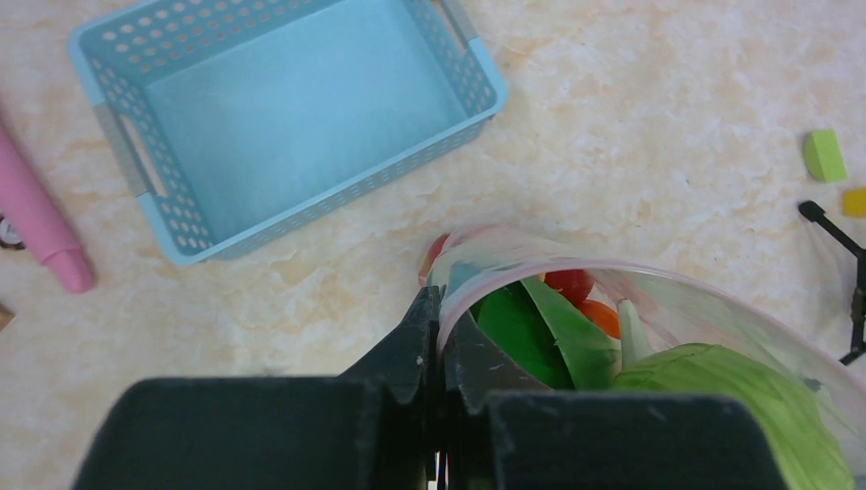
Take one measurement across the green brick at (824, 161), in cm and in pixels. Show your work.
Real span ≈ 5.4 cm
Opposite edges: (817, 131), (829, 182)
Span in pixels = sqrt((829 - 817)^2 + (182 - 131)^2) = 52 px
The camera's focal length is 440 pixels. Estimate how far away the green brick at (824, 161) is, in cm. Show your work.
Depth = focal length * real span / span in pixels = 440 * 5.4 / 52 = 45.7 cm
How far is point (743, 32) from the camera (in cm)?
48.0
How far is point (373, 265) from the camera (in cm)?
41.9
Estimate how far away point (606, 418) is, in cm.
3.2
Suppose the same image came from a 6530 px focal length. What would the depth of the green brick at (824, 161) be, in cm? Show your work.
Depth = focal length * real span / span in pixels = 6530 * 5.4 / 52 = 678.1 cm
